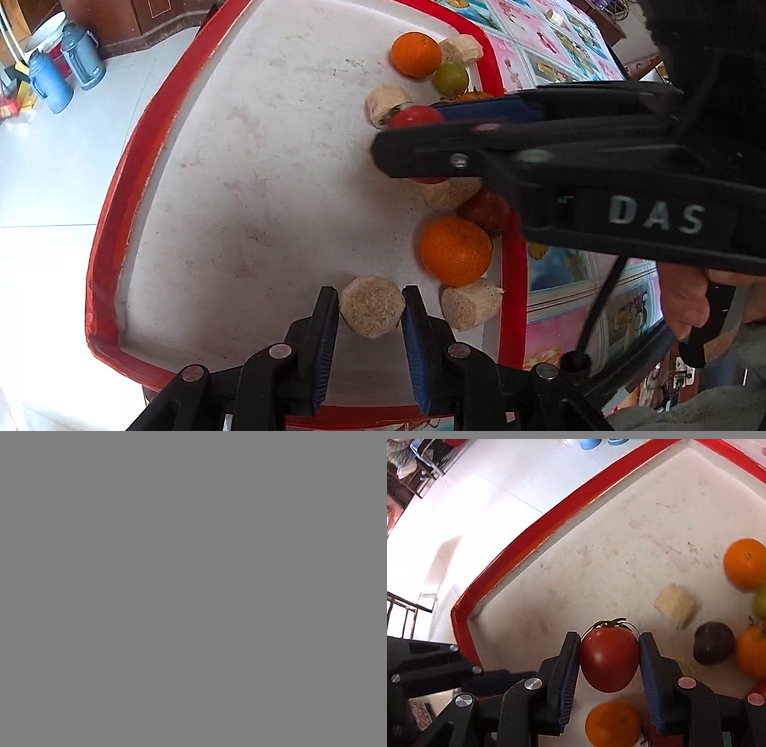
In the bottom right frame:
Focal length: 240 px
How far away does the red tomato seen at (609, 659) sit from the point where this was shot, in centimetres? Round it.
The red tomato seen at (609, 659) appears at a camera distance of 11 cm.

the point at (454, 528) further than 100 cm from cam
yes

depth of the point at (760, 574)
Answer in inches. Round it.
The camera is separated from the point at (760, 574) by 5 in.

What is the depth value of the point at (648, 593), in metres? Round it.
The camera is separated from the point at (648, 593) by 0.17 m.

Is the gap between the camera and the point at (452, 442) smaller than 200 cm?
no

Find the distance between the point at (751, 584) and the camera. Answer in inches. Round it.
Measured from the camera, the point at (751, 584) is 5 in away.

